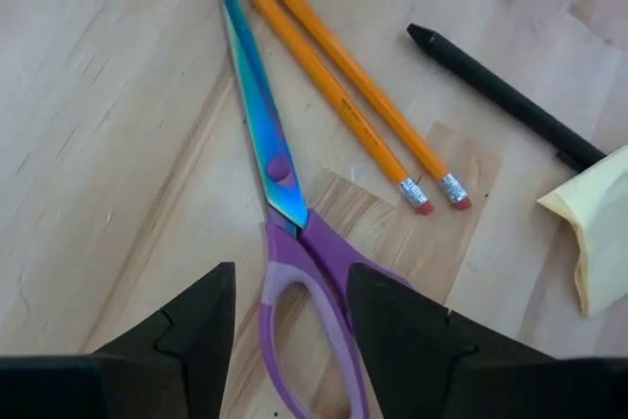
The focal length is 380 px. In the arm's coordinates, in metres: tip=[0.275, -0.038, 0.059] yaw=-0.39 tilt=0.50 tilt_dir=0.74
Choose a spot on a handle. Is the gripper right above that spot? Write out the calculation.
Handle: pixel (308, 296)
Spot straight below the gripper: (253, 270)
Error right in the image ~ 0.024 m
Error up in the image ~ -0.012 m
Image right, in the arm's axes = (cos(yaw), sin(yaw)) = (cos(-0.39), sin(-0.39)) = (0.925, -0.380)
Image up, in the arm's axes = (-sin(yaw), cos(yaw)) = (0.380, 0.925)
Move = error right * image right + error up * image up = 0.024 * (0.925, -0.380) + (-0.012) * (0.380, 0.925) = (0.018, -0.020) m
Goal = tip + move = (0.275, -0.038) + (0.018, -0.020) = (0.293, -0.058) m
Distance to move = sqrt(0.018**2 + (-0.020)**2) = 0.027 m
Lined up (within 0.02 m)? 0.027 >= 0.02, so no
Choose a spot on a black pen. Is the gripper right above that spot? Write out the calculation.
Black pen: pixel (499, 99)
Spot straight below the gripper: (253, 270)
Error right in the image ~ 0.122 m
Error up in the image ~ 0.082 m
Image right, in the arm's axes = (cos(yaw), sin(yaw)) = (cos(-0.39), sin(-0.39)) = (0.925, -0.380)
Image up, in the arm's axes = (-sin(yaw), cos(yaw)) = (0.380, 0.925)
Move = error right * image right + error up * image up = 0.122 * (0.925, -0.380) + 0.082 * (0.380, 0.925) = (0.144, 0.029) m
Goal = tip + move = (0.275, -0.038) + (0.144, 0.029) = (0.419, -0.009) m
Distance to move = sqrt(0.144**2 + 0.029**2) = 0.147 m
Lined up (within 0.02 m)? 0.147 >= 0.02, so no
